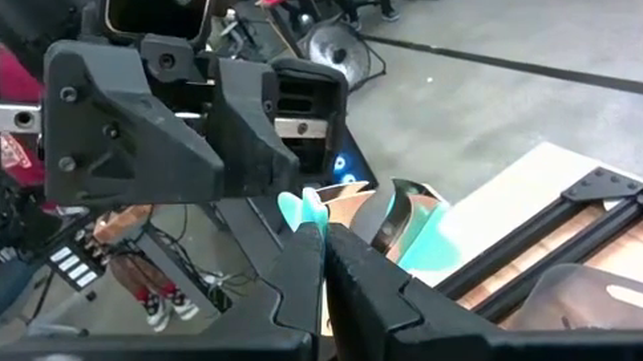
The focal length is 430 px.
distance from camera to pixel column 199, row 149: 0.12 metres.
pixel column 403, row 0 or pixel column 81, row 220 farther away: Pixel column 403, row 0.
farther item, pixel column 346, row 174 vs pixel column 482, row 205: Pixel column 346, row 174.
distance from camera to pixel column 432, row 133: 2.43 metres.
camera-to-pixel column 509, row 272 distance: 0.51 metres.
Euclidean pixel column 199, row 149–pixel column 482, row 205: 0.57 metres.
